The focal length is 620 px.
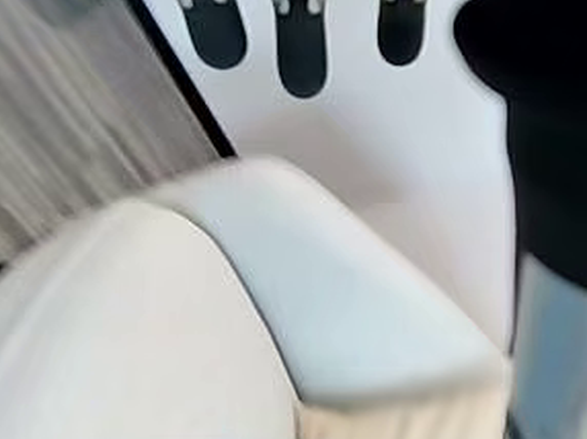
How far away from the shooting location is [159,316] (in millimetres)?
683

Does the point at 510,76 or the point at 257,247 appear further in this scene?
the point at 257,247

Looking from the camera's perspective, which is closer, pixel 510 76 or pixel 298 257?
pixel 510 76

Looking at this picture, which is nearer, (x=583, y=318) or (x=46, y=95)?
(x=583, y=318)

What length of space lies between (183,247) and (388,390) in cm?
37.0

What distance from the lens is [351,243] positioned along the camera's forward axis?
0.871 metres

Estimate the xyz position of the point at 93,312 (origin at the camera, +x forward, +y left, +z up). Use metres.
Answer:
(0.629, 0.188, -0.088)

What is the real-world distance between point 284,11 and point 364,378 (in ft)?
2.584

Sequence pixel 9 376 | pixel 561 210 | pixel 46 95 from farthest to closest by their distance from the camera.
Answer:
pixel 46 95
pixel 9 376
pixel 561 210

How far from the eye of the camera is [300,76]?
0.203 metres

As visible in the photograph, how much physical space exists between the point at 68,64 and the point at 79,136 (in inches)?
6.09

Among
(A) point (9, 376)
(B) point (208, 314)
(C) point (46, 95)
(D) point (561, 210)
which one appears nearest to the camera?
(D) point (561, 210)

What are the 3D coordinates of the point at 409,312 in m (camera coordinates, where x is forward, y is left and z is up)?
(0.906, -0.172, -0.137)

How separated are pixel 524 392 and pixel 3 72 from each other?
4.046 feet

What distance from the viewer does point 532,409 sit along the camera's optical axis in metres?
0.074

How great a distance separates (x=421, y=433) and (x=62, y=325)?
50.4 centimetres

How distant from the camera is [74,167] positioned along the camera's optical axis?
127.2 centimetres

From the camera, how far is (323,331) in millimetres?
883

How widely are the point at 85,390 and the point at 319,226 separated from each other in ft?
1.238

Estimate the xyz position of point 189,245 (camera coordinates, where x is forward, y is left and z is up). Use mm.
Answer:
(808, 127, -31)

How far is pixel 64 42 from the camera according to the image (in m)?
1.341

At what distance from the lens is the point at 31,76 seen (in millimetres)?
1217

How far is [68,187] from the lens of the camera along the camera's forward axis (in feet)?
4.055
